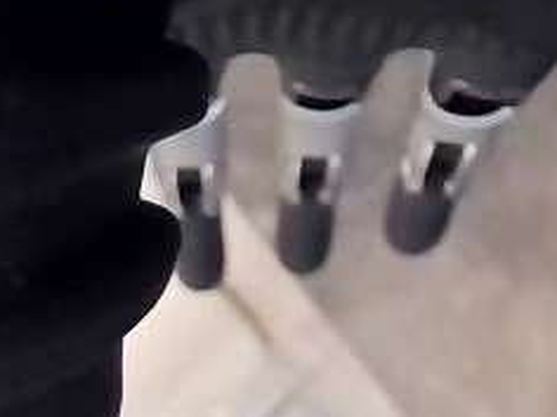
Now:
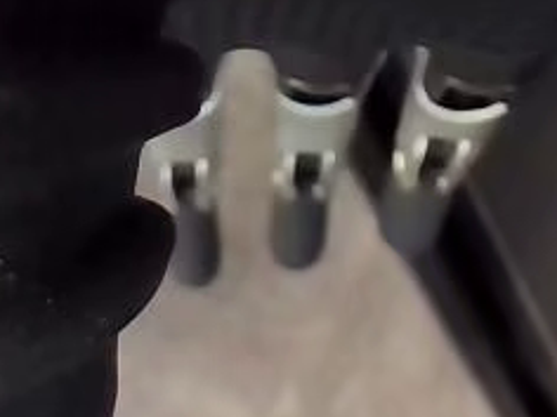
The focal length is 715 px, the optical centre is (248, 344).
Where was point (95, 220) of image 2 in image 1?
on the gripper
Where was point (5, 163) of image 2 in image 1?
on the gripper
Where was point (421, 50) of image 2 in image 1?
on the gripper
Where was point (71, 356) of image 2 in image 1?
on the gripper
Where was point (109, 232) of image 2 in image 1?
on the gripper
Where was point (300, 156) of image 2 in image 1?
on the gripper
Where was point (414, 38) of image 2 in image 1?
on the gripper
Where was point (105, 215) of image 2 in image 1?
on the gripper
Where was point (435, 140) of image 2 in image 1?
on the gripper
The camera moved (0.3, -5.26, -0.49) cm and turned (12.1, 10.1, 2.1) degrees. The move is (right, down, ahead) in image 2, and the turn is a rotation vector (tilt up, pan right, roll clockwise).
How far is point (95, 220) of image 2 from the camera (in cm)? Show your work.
In image 1: it moves with the camera, so can't triangulate
Depth by eye ≈ 6.4 cm
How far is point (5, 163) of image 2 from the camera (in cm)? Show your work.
In image 1: it moves with the camera, so can't triangulate
Depth by eye ≈ 5.3 cm
